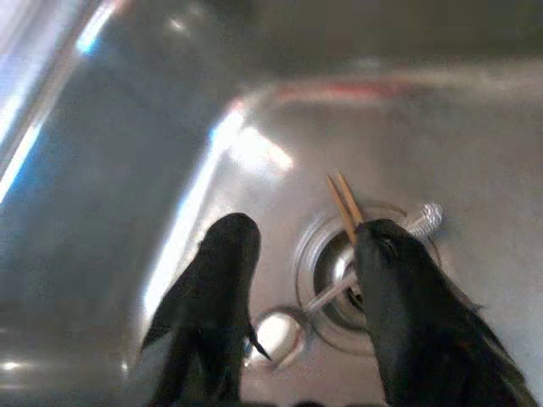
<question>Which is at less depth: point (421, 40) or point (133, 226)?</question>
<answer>point (421, 40)</answer>
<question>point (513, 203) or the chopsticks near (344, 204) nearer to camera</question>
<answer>point (513, 203)</answer>
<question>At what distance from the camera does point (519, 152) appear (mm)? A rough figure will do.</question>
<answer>215</answer>
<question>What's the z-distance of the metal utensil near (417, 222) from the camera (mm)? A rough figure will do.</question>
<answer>236</answer>
